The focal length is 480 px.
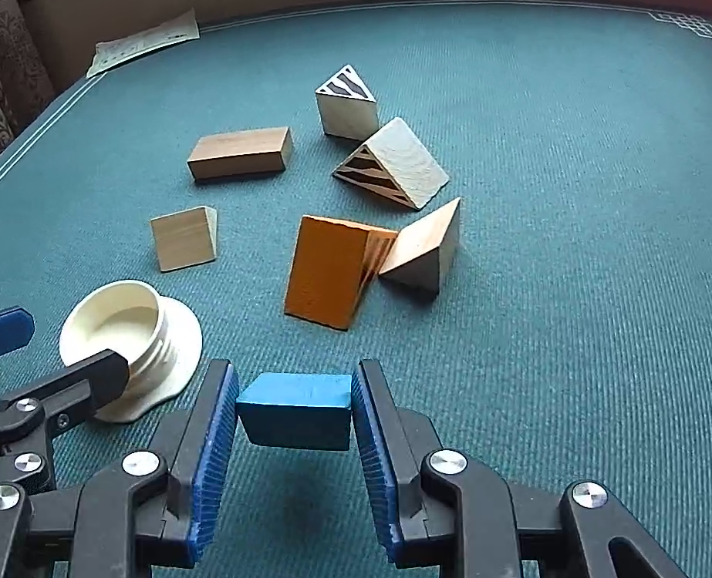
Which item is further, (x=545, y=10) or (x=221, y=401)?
(x=545, y=10)

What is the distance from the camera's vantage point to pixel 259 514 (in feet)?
0.466

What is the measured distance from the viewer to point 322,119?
27.7 centimetres

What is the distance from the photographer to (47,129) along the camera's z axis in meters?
0.378

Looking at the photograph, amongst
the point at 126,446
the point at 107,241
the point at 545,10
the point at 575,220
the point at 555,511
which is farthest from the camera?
the point at 545,10

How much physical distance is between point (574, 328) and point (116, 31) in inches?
27.58

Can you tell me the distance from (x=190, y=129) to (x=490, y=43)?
0.257 metres

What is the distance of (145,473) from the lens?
7.4 cm

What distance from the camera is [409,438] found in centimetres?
9.2

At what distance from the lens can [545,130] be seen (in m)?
0.260

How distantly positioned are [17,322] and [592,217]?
267 mm

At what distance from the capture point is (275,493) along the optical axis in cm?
14.6

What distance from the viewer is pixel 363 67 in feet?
1.133

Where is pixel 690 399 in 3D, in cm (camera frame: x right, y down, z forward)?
(12.6, 4.4, 14.3)

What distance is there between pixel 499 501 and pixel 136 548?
0.200ft

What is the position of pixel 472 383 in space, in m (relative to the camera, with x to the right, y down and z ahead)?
(0.042, 0.034, 0.165)

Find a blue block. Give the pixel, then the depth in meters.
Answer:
(297, 409), 0.116 meters

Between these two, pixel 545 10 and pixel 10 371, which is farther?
pixel 545 10
